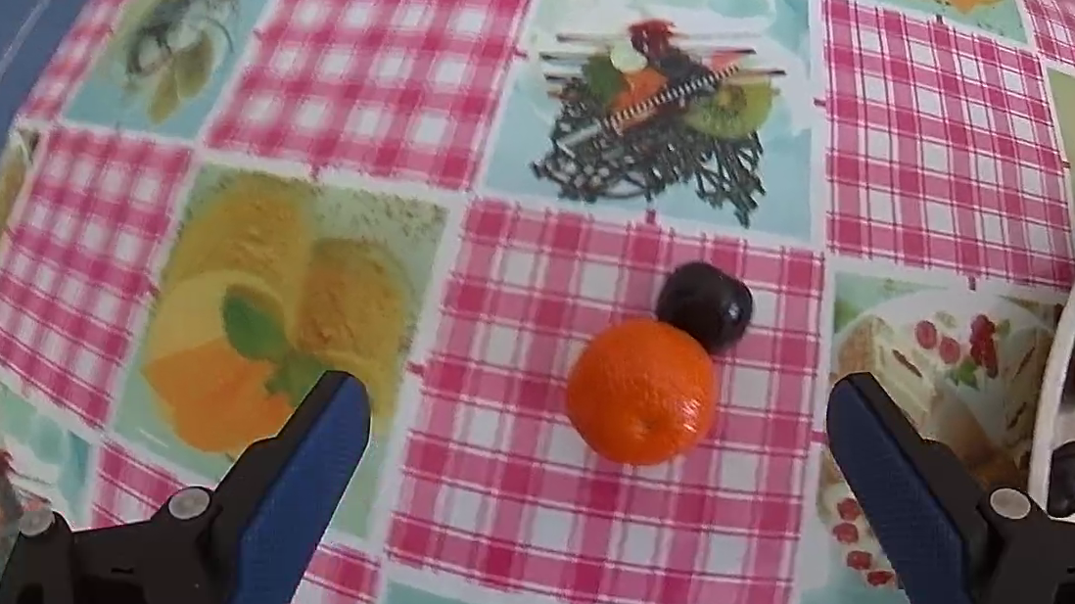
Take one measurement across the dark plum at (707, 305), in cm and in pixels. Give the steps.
Physical size ≈ 2.7 cm
Opposite edges: (666, 278), (745, 330)
Apparent size = √((745 − 666)² + (330 − 278)²) = 95 px
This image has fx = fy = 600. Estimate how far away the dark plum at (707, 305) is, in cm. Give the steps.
Depth = focal length × physical size / apparent size = 600 × 2.7 / 95 = 17.1 cm
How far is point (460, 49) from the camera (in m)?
0.230
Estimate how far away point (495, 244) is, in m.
0.197
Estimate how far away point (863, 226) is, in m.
0.200
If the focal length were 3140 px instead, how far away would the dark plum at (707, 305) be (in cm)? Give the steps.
Depth = focal length × physical size / apparent size = 3140 × 2.7 / 95 = 89.2 cm
